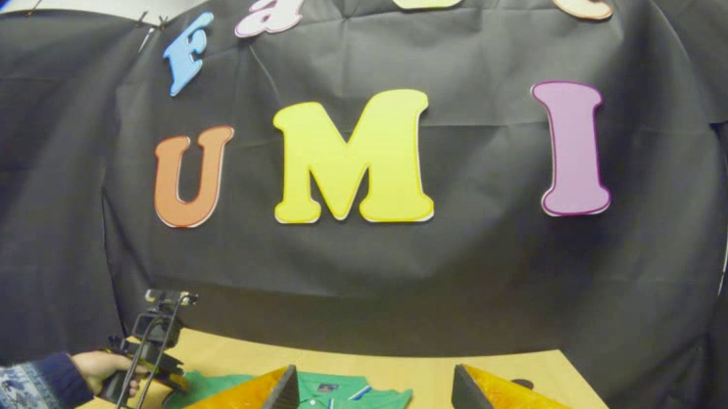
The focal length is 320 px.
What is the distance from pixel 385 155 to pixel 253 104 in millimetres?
377

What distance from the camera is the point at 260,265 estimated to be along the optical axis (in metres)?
0.69

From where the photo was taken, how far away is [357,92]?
656mm

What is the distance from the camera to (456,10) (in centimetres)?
61.6

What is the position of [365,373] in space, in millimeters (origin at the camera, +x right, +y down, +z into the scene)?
(1, 393, 564)

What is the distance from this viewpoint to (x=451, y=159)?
60.1 centimetres

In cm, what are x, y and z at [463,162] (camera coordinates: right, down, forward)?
(19.5, -9.6, 59.4)

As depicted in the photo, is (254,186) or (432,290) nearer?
(432,290)

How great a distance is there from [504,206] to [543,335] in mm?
348

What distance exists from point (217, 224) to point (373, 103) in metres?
0.49

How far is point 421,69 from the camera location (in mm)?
625

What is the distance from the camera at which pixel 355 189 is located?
645 millimetres

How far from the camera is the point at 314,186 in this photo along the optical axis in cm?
67.2

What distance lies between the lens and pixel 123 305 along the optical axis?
80.4cm

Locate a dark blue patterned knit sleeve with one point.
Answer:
(16, 392)

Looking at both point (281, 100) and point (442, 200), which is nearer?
point (442, 200)

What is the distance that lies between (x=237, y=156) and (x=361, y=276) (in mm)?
439

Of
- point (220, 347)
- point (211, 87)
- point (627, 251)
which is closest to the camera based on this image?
point (627, 251)
